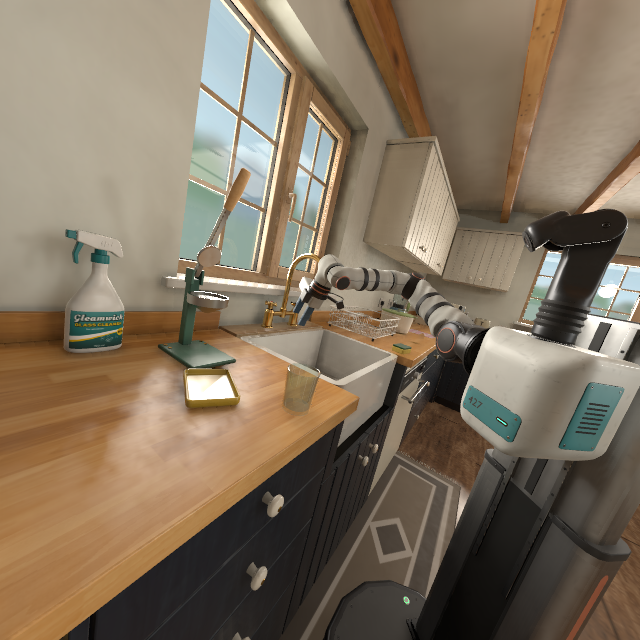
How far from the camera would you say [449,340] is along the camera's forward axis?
0.602 m

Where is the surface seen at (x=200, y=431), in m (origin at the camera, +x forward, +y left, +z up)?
(0.427, 0.198, -0.185)

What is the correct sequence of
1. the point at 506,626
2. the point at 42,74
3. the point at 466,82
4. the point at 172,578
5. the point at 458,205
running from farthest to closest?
the point at 458,205 → the point at 466,82 → the point at 506,626 → the point at 42,74 → the point at 172,578

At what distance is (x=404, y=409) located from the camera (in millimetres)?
1595

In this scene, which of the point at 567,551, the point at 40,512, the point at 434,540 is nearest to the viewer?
the point at 40,512

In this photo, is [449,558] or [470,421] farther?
[449,558]

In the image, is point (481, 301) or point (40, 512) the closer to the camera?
point (40, 512)

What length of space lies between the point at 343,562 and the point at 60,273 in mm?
1494

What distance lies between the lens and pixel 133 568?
250 millimetres

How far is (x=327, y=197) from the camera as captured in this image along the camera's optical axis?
60.26 inches

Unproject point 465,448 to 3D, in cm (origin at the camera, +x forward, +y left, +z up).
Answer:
(231.0, -130.6, -115.3)

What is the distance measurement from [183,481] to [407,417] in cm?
175.5

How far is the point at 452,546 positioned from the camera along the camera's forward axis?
0.701 m

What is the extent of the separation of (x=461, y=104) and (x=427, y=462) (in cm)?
250.9

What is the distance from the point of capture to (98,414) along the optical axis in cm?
41.2

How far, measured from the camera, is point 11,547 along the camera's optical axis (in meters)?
0.230

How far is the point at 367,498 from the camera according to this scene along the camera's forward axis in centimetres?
139.0

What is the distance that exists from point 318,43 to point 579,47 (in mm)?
1195

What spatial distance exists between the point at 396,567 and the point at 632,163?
2.711 metres

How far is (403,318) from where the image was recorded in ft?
5.914

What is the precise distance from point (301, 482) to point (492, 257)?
3.384 meters

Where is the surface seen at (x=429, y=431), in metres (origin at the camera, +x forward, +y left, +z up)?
(2.461, -1.047, -1.066)

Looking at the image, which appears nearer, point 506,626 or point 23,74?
point 23,74
